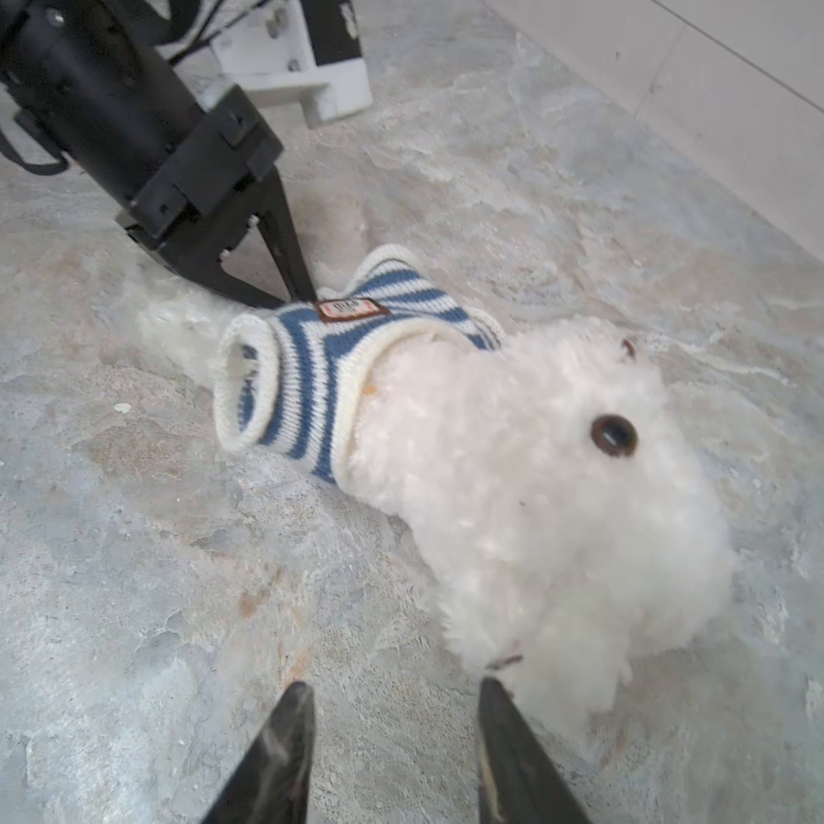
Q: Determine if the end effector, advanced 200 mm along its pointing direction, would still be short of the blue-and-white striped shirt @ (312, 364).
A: no
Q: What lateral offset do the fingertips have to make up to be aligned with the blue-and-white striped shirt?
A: The lateral offset of the blue-and-white striped shirt from the gripper fingertips is 26 mm to the left.
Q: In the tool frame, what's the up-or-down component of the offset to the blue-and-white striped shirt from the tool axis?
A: To bring the jaws onto the blue-and-white striped shirt vertically in the wrist view, the gripper should travel 31 mm up.
